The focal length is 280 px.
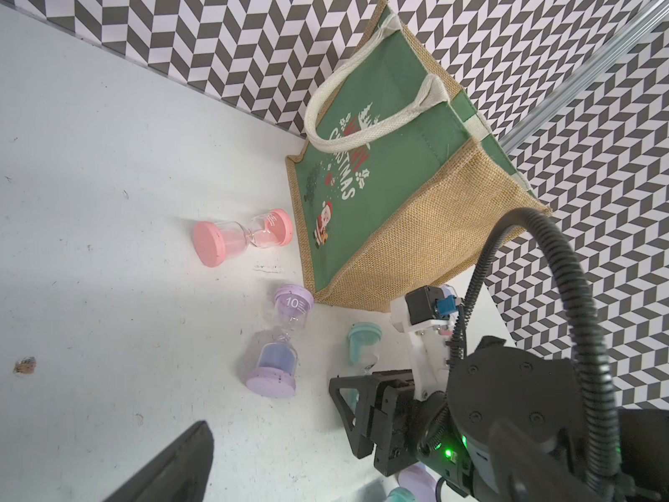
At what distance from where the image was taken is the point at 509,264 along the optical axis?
76.7 centimetres

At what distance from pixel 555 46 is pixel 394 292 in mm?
581

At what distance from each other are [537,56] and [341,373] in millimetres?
676

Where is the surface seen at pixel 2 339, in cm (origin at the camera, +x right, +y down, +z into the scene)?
(-22.3, 5.5, 18.1)

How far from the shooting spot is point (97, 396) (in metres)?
0.192

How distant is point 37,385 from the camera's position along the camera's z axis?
0.179m

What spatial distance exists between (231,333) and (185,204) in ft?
0.477

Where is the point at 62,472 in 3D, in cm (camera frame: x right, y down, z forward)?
(-17.0, 12.9, 16.6)

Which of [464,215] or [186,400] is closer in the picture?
[186,400]

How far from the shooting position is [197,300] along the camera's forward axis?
265 mm

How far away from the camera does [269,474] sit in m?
0.229

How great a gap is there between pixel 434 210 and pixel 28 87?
0.421m

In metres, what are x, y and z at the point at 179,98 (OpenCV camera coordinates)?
(-0.214, -0.197, 0.386)

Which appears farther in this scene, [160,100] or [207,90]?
[207,90]

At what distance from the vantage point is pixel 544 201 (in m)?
0.718

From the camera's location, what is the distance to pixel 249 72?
437 millimetres

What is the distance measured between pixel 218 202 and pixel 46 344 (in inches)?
7.73

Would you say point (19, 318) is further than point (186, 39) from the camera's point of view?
No

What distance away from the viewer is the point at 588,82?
65.0 centimetres

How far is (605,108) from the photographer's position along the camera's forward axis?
64.1cm

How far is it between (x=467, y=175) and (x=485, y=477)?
20.1 centimetres

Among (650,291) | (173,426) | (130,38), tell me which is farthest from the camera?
(650,291)

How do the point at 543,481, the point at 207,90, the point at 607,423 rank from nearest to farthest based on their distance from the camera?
the point at 543,481 < the point at 607,423 < the point at 207,90
